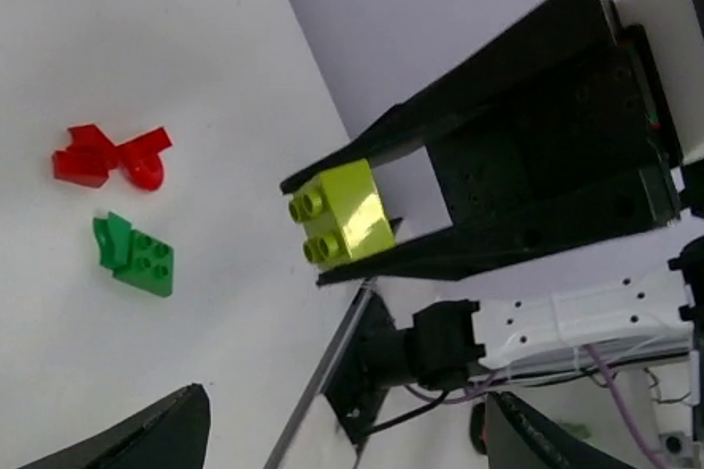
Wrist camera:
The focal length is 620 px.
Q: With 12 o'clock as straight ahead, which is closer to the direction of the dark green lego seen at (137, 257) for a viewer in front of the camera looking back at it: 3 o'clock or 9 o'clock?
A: 3 o'clock
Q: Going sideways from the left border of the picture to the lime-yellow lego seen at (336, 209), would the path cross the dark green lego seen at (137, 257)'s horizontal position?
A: yes
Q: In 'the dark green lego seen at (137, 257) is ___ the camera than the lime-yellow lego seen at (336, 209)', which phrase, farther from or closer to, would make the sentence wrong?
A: closer to
